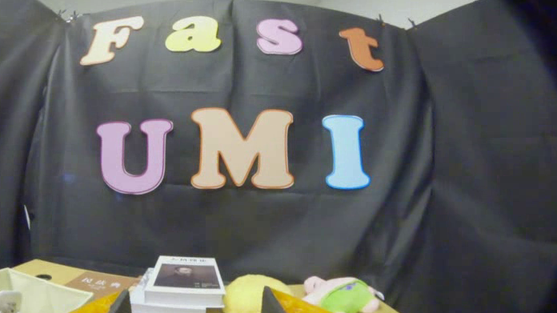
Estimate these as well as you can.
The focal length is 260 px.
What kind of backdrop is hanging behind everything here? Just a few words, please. A dark, black cloth curtain
Identify whichever of pixel (x=294, y=29) and pixel (x=239, y=302) lies farther from the camera. pixel (x=294, y=29)
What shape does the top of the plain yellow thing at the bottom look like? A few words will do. Rounded, like a dome
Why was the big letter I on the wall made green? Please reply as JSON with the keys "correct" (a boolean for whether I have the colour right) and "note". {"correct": false, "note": "The big letter I is light blue, not green."}
Quick sanity check: the pink-and-green plush toy near (x=343, y=294) more than 27 cm out from the camera? yes
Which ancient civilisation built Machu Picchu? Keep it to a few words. The Inca
